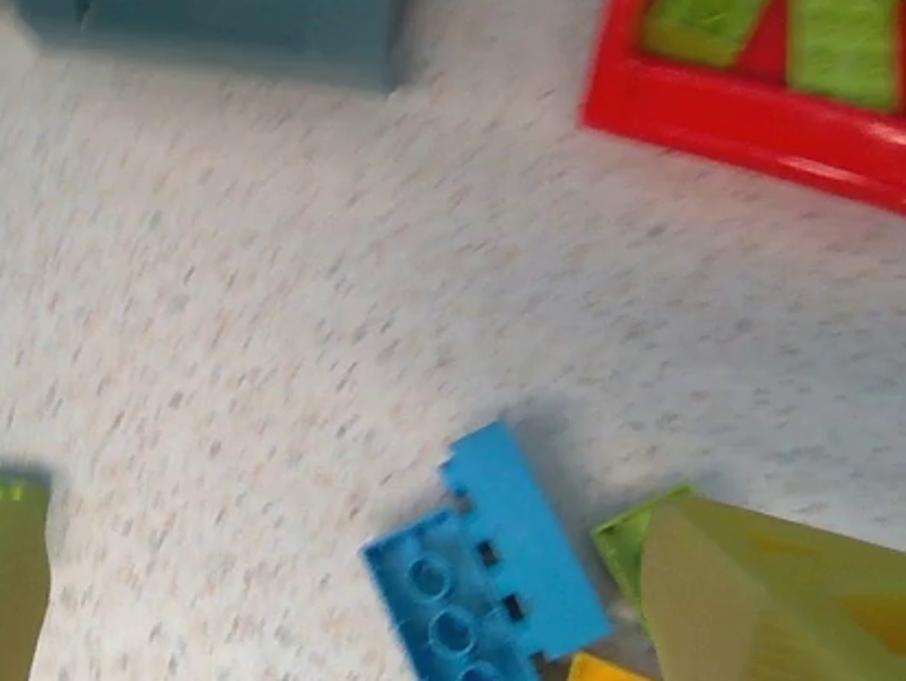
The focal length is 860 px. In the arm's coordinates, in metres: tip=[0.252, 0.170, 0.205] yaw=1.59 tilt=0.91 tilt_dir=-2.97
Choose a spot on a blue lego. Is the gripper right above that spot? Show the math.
Blue lego: at (482, 607)
Spot straight below the gripper: (460, 593)
Offset right in the image: about 0.006 m
Offset up in the image: about -0.004 m
Image right, in the arm's axes = (cos(yaw), sin(yaw)) = (cos(1.59), sin(1.59)) = (-0.019, 1.000)
Image up, in the arm's axes = (-sin(yaw), cos(yaw)) = (-1.000, -0.019)
Move = offset right * image right + offset up * image up = 0.006 * (-0.019, 1.000) + (-0.004) * (-1.000, -0.019) = (0.004, 0.006) m
Goal = tip + move = (0.252, 0.170) + (0.004, 0.006) = (0.256, 0.176) m
Length of the move = sqrt(0.004^2 + 0.006^2) = 0.007 m
Lined up (within 0.02 m)? 0.007 < 0.02, so yes
